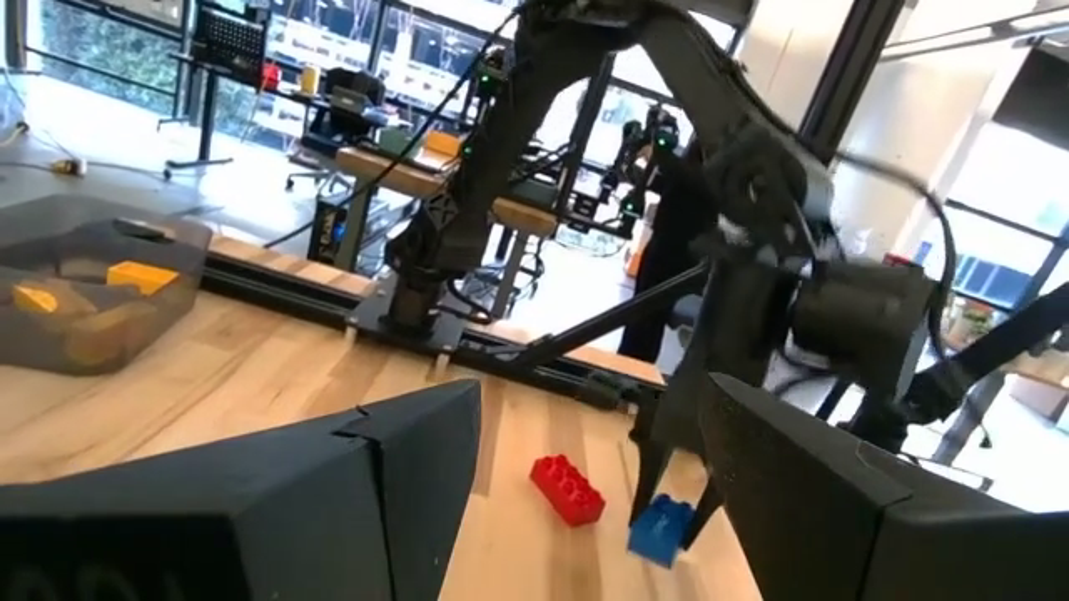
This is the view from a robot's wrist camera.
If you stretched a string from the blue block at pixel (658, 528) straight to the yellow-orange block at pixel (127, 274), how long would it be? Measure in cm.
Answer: Approximately 54.1cm.
